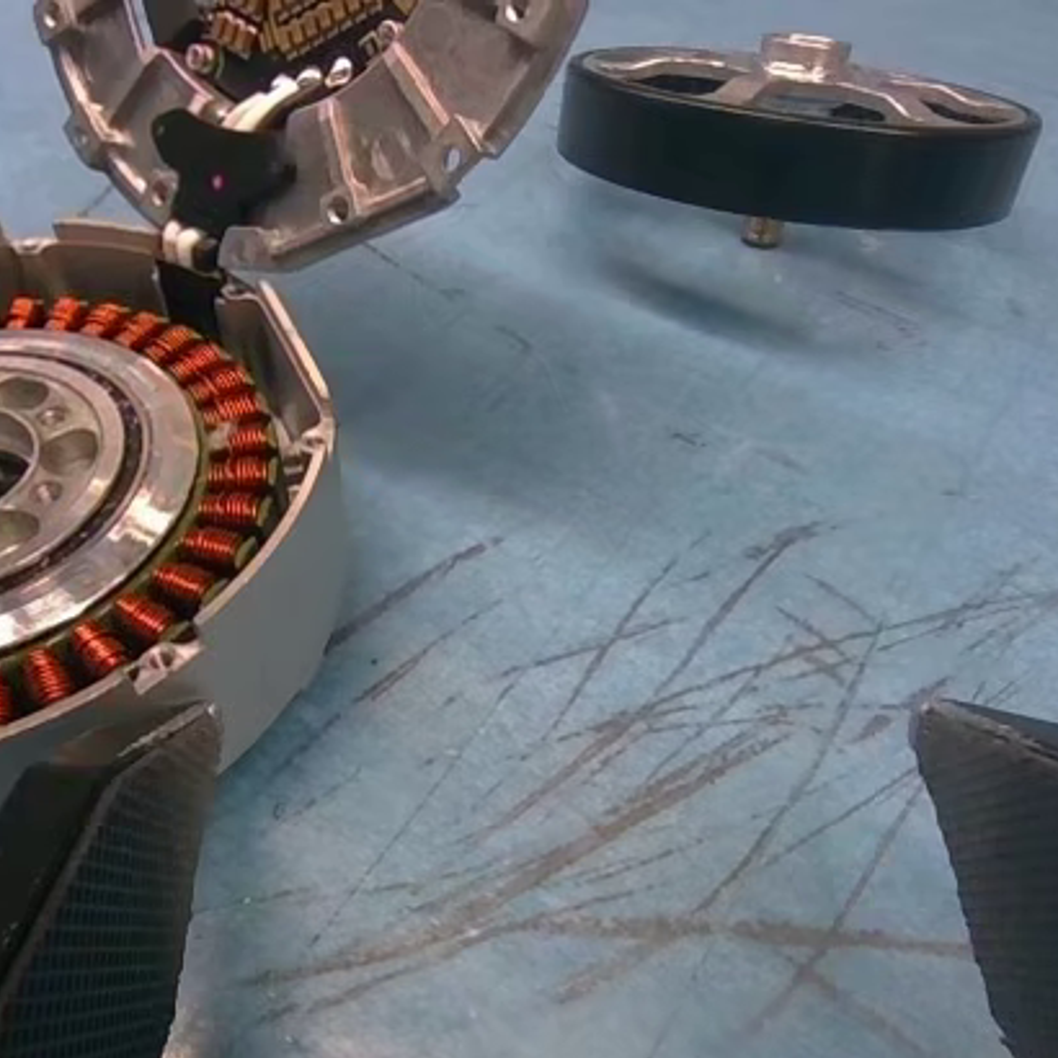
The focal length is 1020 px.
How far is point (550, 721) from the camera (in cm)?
13.2
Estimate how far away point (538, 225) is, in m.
0.206
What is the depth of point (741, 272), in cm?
19.6
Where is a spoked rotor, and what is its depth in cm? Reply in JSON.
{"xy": [798, 132], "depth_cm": 15.4}
